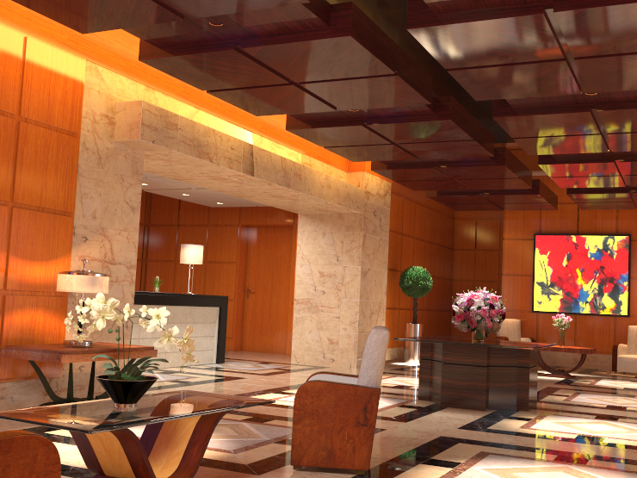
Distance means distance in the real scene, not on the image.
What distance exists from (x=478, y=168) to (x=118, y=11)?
276 inches

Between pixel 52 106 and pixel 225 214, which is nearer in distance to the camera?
pixel 52 106

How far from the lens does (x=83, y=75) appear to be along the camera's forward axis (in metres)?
7.82

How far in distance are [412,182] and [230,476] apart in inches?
359

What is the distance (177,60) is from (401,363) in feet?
30.5

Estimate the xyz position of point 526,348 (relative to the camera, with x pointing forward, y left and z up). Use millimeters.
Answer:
(8188, -2240, -1178)

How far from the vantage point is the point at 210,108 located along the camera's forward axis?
986cm

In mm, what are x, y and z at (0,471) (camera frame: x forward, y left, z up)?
(2624, 1091, -797)

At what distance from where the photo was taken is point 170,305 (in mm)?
11631

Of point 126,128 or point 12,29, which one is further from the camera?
point 126,128

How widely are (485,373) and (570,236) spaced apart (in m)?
8.88

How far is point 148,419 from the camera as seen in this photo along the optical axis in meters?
3.82

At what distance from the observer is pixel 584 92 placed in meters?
7.75

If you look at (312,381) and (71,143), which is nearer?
(312,381)

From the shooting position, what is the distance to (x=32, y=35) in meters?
7.20

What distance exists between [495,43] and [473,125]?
11.7 feet

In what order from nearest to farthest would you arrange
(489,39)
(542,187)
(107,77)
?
(489,39) < (107,77) < (542,187)

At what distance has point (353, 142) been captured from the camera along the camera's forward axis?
10267mm

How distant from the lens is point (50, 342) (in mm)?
7402

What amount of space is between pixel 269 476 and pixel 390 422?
2.70m

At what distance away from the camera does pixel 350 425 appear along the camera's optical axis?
196 inches

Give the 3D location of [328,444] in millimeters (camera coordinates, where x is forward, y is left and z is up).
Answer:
(4981, -65, -1346)

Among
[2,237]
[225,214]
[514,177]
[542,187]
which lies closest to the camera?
[2,237]
